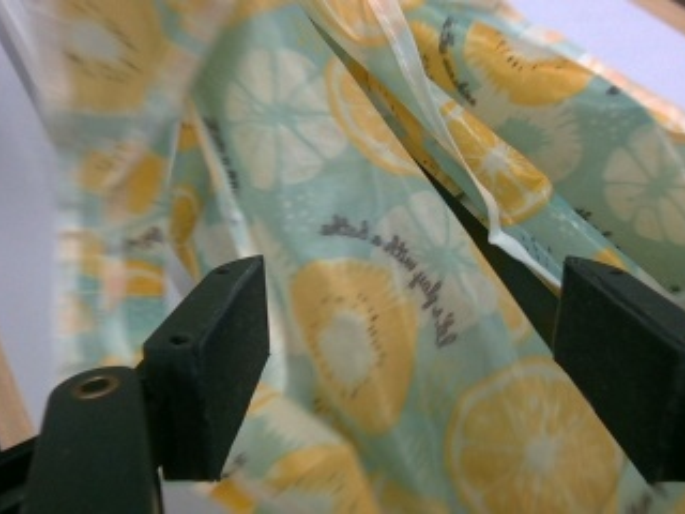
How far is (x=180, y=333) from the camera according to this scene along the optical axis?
2.76 inches

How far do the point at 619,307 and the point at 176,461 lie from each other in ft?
0.247

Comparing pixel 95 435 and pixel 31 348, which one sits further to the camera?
pixel 31 348

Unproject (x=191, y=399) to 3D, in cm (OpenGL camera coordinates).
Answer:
(-2.1, -2.0, -6.7)

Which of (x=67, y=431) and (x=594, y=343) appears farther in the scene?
(x=594, y=343)

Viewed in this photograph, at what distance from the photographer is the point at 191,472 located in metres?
0.071

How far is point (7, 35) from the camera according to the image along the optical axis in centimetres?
31.0

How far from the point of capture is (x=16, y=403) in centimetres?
19.9

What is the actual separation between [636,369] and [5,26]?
1.300 feet

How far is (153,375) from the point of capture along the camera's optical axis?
66 mm

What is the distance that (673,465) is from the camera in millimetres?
67

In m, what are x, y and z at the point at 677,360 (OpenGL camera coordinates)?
(0.049, -0.015, -0.064)

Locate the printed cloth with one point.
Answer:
(371,238)

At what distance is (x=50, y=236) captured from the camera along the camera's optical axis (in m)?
0.237

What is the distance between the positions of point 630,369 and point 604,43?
1.177 ft

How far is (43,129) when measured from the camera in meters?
0.271

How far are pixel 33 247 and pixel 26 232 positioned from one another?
0.033ft

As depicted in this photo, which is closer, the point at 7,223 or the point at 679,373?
the point at 679,373
